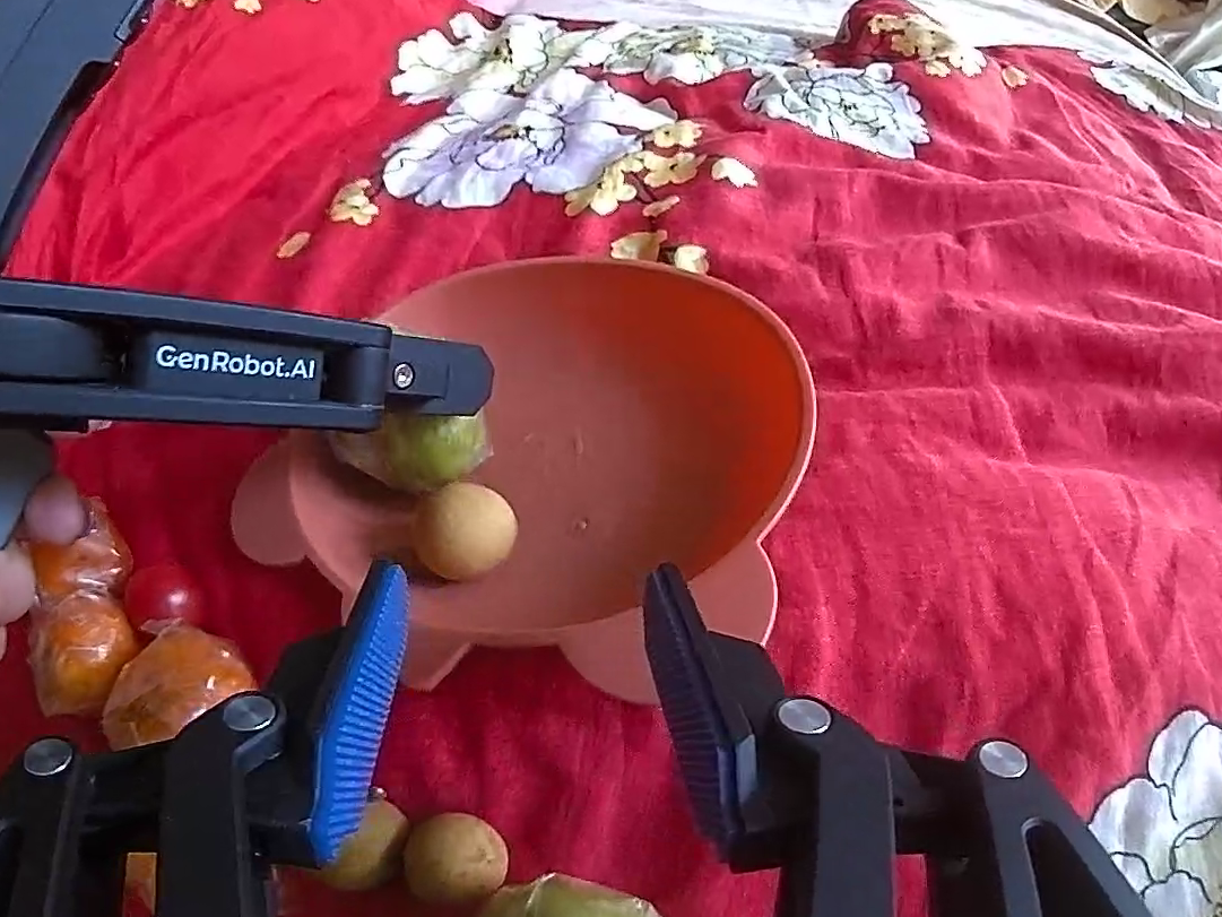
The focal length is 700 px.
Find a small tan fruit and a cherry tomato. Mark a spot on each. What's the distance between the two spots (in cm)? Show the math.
Small tan fruit: pixel (467, 531), depth ≈ 17.6 cm
Cherry tomato: pixel (164, 595), depth ≈ 18.0 cm
Difference across the image ≈ 9.4 cm
Depth difference = 18.0 - 17.6 = 0.4 cm
Straight-line distance = sqrt(difference across the image^2 + depth difference^2) = sqrt(9.4^2 + 0.4^2) = 9.4 cm
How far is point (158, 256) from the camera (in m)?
0.345
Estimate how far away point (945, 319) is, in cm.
19.9
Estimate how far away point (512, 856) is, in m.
0.131
